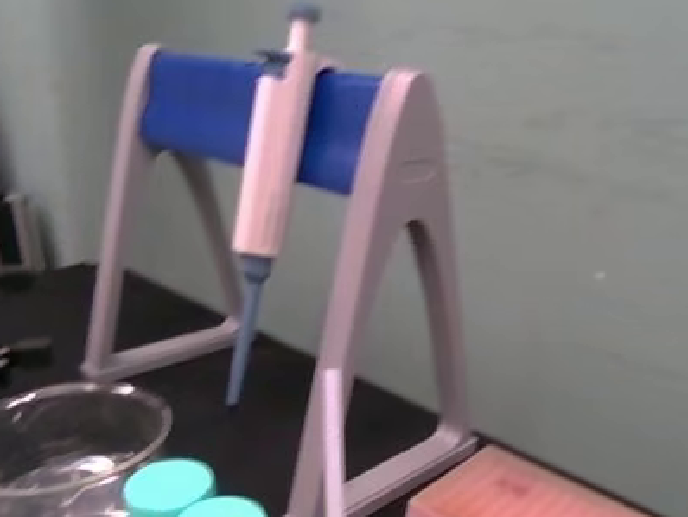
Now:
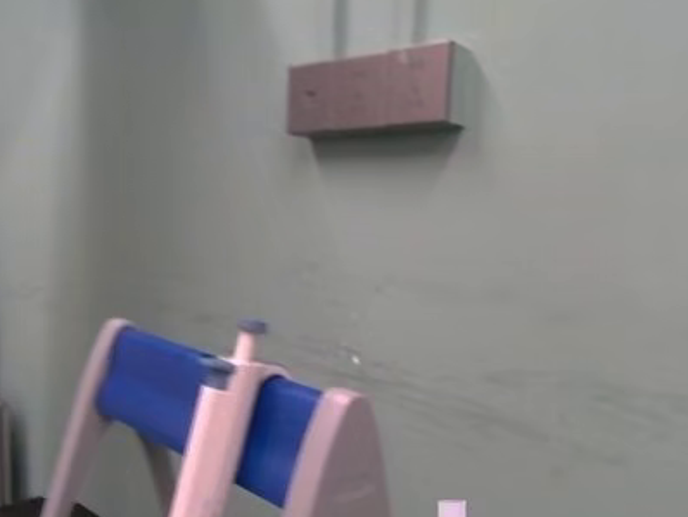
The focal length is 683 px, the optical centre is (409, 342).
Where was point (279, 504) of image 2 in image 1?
[345, 191]
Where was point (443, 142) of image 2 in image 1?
out of view
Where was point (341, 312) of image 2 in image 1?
[369, 62]
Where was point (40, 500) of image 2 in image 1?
[86, 262]
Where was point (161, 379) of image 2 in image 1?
[207, 95]
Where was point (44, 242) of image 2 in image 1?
[39, 17]
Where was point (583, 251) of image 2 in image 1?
out of view
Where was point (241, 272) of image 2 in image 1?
[258, 28]
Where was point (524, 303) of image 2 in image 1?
[566, 33]
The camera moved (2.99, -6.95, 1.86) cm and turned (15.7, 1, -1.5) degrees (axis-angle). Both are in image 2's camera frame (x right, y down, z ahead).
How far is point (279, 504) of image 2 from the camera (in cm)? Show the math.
Same point in image 1: (345, 191)
Lens distortion: small
With the camera's turn undone = (345, 191) rotated by (-15.7, -1, 1.5) degrees = (336, 379)
Parallax in y = 379 - 504 = -125 px
Pixels from centre = 379 - 342 = 37 px
Depth = (focal length * move down - pixels from centre * move ahead) / parallax = (683 * (-6.95) - 37 * 1.86) / (-125) = (-4746.85 - 68.82) / (-125) = -4815.67 / (-125) = 38.5 cm
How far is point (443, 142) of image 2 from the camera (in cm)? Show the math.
Same point in image 1: out of view, so can't triangulate
Depth by eye ≈ 78.3 cm
